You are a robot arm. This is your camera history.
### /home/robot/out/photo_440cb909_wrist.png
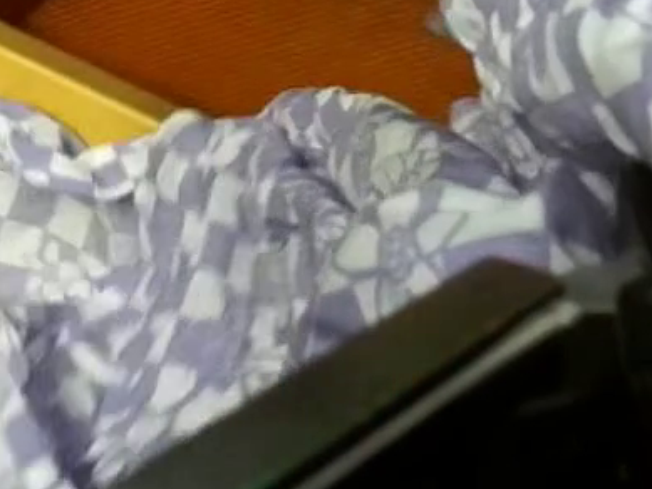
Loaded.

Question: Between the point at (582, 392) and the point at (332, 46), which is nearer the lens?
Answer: the point at (582, 392)

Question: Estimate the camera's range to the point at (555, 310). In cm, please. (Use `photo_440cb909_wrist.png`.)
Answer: 12.4 cm

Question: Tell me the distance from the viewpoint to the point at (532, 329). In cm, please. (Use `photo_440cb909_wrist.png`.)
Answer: 11.9 cm

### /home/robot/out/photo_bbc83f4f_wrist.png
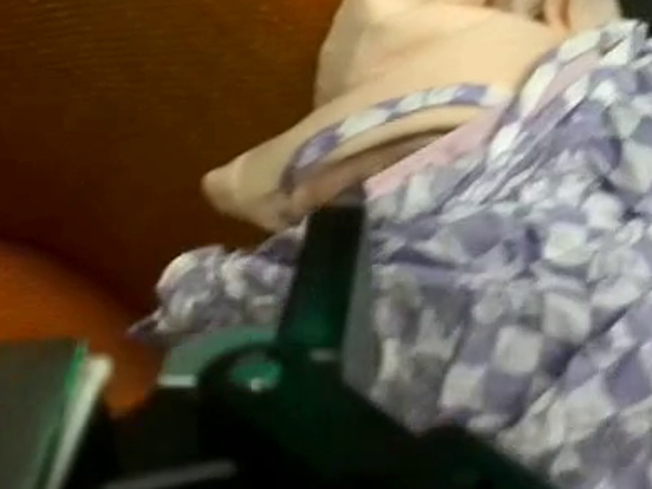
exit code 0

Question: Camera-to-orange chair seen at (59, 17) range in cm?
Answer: 54.4 cm

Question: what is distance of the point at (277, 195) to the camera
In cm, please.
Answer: 46.7 cm

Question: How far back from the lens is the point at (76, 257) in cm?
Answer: 78.3 cm

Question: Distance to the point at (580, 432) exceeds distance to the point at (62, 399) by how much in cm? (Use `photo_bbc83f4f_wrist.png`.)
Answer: 26.6 cm

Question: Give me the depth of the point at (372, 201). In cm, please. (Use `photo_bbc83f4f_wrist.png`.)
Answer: 42.6 cm

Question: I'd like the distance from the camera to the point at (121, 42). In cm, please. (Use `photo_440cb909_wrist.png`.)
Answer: 78.0 cm

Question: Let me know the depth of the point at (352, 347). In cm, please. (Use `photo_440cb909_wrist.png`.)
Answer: 12.0 cm

